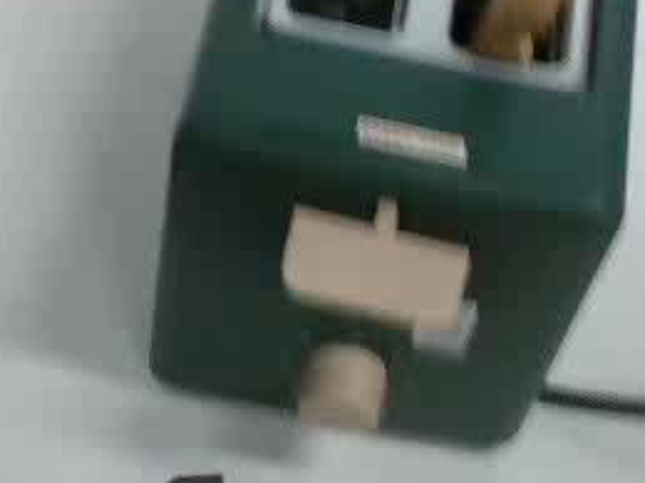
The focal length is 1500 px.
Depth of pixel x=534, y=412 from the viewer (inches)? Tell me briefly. 20.9 inches from the camera.
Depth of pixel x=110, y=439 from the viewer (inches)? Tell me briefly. 19.9 inches from the camera.
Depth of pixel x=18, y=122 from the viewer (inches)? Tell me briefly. 23.1 inches from the camera.
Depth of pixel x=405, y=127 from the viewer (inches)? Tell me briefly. 15.9 inches from the camera.
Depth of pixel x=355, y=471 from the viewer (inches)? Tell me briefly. 20.1 inches from the camera.
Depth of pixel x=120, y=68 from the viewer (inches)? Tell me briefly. 24.0 inches from the camera.
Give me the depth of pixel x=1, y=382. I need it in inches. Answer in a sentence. Its depth is about 20.3 inches.
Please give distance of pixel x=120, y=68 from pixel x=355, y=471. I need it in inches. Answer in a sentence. I get 7.9 inches.
